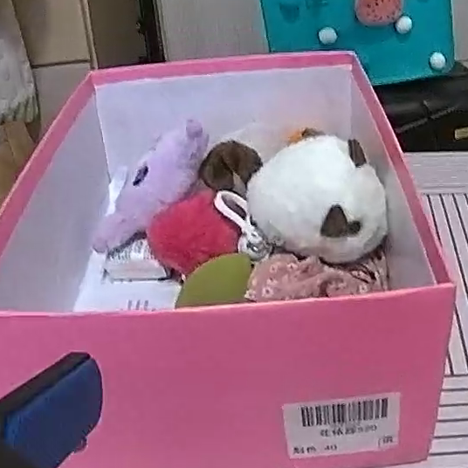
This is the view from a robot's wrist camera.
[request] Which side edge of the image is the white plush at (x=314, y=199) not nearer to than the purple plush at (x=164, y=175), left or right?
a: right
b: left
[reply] b
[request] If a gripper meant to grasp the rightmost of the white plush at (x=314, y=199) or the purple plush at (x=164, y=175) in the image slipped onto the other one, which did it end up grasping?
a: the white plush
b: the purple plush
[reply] b
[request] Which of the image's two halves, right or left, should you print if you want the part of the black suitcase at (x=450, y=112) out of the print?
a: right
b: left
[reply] b
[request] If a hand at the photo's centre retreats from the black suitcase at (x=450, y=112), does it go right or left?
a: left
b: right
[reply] a
